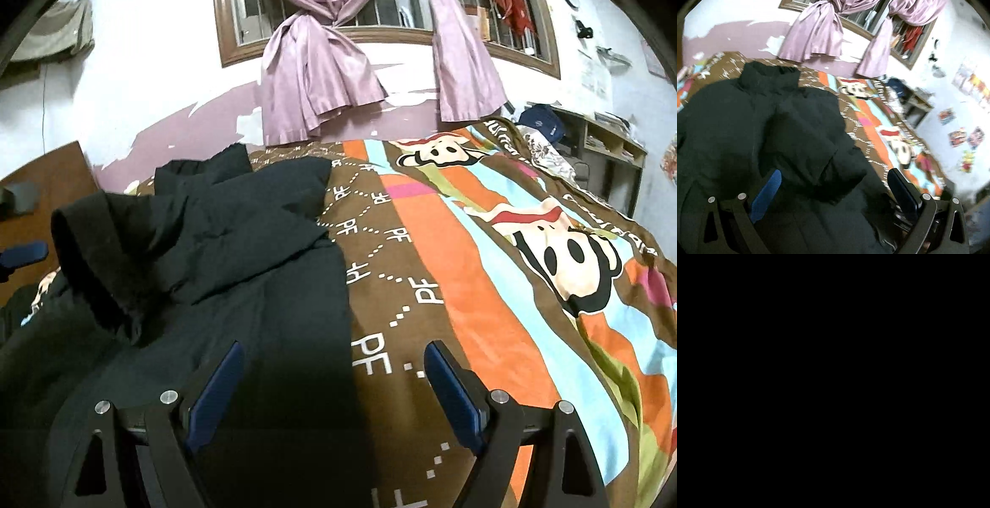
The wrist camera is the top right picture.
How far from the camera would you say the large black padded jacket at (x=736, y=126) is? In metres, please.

The depth is 0.211 m.

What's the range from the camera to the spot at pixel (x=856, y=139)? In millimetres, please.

Roughly 412 mm from the viewpoint.

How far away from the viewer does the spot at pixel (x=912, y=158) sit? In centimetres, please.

About 60.9 cm from the camera.

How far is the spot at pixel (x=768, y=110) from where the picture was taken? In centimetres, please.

The depth is 29.1 cm.

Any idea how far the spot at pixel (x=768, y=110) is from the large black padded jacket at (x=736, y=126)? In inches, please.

My estimate is 3.9 in.

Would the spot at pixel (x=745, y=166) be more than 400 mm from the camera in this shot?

no

